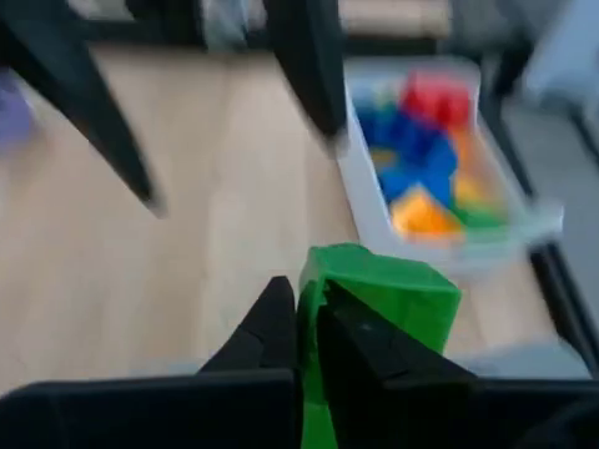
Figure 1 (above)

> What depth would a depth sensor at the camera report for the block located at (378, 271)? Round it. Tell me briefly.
4 inches.
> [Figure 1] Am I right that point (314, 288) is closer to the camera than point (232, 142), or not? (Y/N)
Y.
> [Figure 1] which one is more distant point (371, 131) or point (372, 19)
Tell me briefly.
point (372, 19)
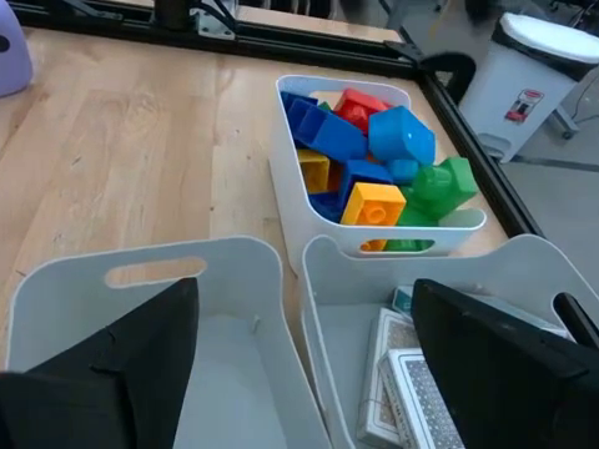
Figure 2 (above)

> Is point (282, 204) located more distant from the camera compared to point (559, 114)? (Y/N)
N.
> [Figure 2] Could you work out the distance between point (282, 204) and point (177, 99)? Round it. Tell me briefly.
That's roughly 8 inches.
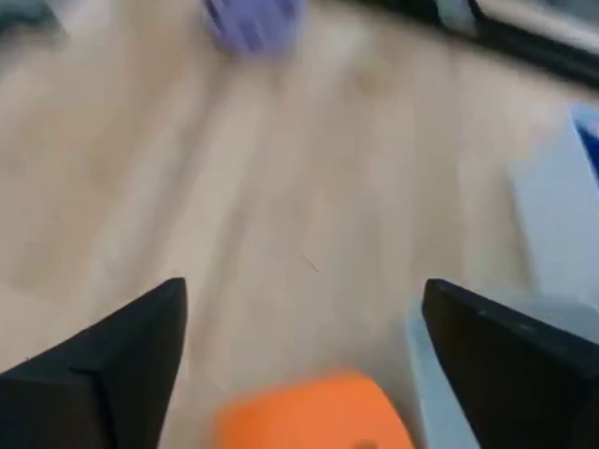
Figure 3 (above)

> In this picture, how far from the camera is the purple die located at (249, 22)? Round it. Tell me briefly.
Close to 15 inches.
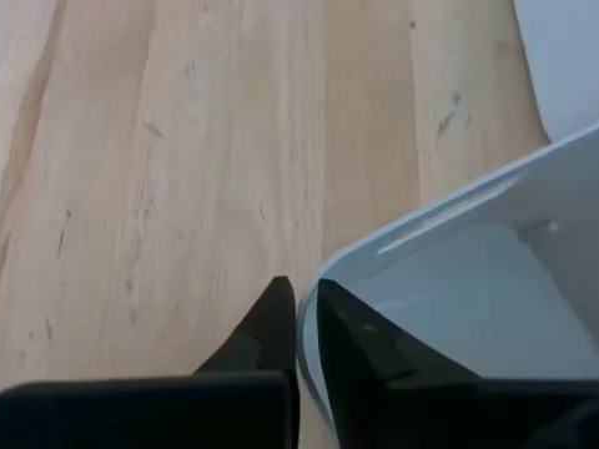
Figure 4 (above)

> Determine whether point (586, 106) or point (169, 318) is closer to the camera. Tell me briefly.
Point (169, 318) is closer to the camera.
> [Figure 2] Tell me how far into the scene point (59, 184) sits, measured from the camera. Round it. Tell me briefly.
Around 13 inches.
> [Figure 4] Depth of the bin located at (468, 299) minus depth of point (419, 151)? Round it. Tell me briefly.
Depth difference is -1 inch.
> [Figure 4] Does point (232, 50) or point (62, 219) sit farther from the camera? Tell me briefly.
Looks like point (232, 50).
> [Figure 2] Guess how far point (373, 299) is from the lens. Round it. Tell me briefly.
12 inches.
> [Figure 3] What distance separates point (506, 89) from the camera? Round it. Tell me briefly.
Close to 19 inches.
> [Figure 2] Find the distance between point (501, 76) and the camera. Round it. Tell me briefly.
73 inches.
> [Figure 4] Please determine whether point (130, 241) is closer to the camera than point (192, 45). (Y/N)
Y.
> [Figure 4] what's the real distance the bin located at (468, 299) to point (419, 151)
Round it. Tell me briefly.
The distance is about 3 inches.
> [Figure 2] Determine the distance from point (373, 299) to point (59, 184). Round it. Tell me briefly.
I'd say 11 inches.
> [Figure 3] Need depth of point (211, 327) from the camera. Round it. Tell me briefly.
It's about 10 inches away.
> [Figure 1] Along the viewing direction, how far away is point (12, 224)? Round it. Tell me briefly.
Maybe 13 inches.
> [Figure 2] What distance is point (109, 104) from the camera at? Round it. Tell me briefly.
Point (109, 104) sits about 17 inches away.
